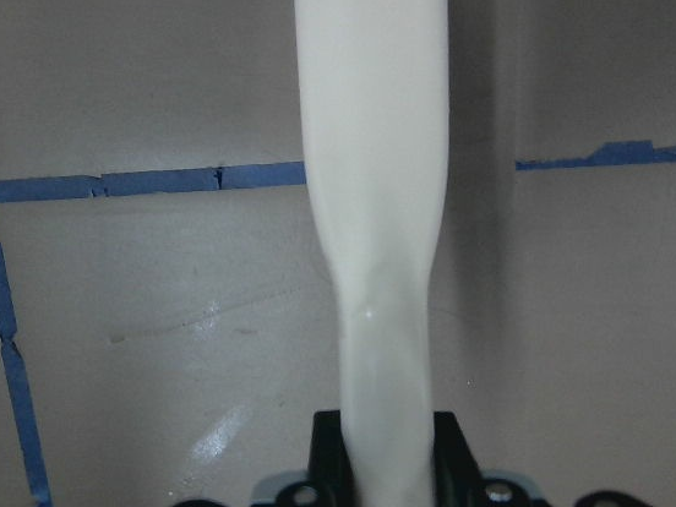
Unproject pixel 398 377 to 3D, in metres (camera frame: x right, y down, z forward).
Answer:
(0.015, 0.031, 0.143)

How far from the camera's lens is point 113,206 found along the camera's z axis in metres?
0.25

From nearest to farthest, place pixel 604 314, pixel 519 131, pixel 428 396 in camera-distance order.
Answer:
pixel 428 396, pixel 519 131, pixel 604 314

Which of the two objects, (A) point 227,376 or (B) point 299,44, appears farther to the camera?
(A) point 227,376

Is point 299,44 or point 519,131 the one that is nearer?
point 299,44

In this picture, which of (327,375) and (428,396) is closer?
(428,396)

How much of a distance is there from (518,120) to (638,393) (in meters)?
0.15

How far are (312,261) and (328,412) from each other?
0.11 m

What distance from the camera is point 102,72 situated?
0.786ft

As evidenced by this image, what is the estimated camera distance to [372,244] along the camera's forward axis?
145 millimetres

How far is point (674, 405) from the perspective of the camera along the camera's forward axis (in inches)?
10.92

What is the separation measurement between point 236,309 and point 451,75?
0.14 m

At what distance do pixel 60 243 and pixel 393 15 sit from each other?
0.623 ft

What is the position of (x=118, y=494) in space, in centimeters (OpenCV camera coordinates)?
(-11.1, 12.1, 29.0)

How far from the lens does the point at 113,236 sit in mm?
257

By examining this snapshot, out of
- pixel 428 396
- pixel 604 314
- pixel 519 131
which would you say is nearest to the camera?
pixel 428 396

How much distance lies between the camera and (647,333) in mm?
268

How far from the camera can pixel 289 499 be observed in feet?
0.37

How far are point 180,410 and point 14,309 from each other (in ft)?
0.30

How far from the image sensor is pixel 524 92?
24.1 centimetres

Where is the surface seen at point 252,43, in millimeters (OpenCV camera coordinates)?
(-36, -88, 237)

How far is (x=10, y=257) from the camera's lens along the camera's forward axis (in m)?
0.26
